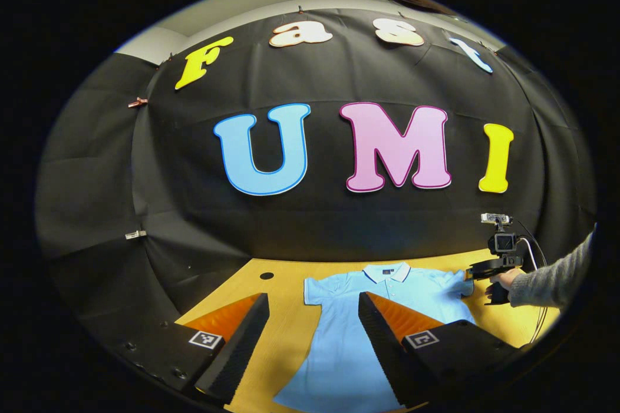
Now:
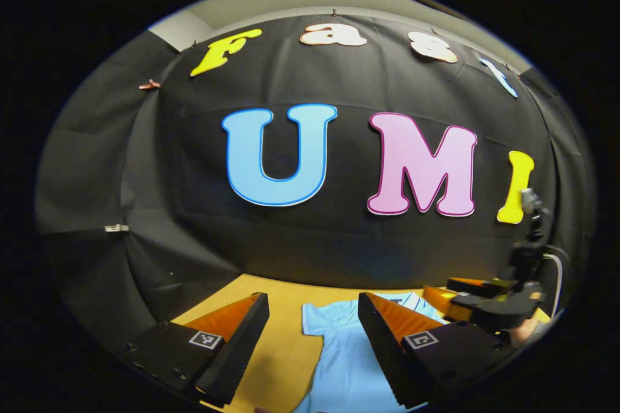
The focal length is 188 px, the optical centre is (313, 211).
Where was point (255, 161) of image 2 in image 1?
[247, 160]
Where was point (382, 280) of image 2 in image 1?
[376, 252]
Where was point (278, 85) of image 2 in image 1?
[256, 90]
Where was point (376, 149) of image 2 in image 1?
[349, 137]
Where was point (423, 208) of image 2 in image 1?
[398, 183]
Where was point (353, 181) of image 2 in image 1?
[332, 167]
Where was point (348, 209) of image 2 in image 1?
[331, 191]
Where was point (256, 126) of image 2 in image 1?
[243, 129]
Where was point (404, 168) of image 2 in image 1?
[375, 149]
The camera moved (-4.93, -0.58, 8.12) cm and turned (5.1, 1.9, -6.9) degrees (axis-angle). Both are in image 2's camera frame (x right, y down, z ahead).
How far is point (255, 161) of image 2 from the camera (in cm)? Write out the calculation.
Match in image 1: (247, 160)
Lens distortion: too large to triangulate
Depth ≈ 48.1 cm
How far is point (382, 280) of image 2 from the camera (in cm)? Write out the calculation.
Match in image 1: (376, 252)
Lens distortion: too large to triangulate
Depth ≈ 51.5 cm
